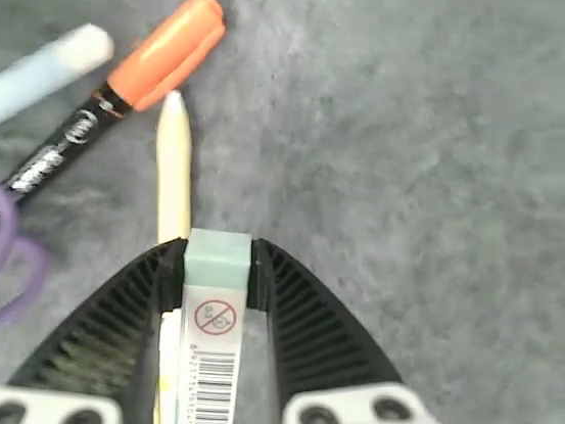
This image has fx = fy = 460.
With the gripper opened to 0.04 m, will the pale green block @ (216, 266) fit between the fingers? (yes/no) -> yes
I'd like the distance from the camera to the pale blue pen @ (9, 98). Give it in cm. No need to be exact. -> Its depth is about 14 cm.
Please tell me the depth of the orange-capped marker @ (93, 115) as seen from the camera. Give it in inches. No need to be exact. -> 6 in, roughly.
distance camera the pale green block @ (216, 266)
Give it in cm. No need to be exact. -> Depth: 12 cm.
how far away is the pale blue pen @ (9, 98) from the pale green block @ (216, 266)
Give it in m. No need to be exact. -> Somewhere around 0.08 m.
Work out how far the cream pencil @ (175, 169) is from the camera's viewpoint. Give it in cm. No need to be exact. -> The camera is 15 cm from the cream pencil @ (175, 169).
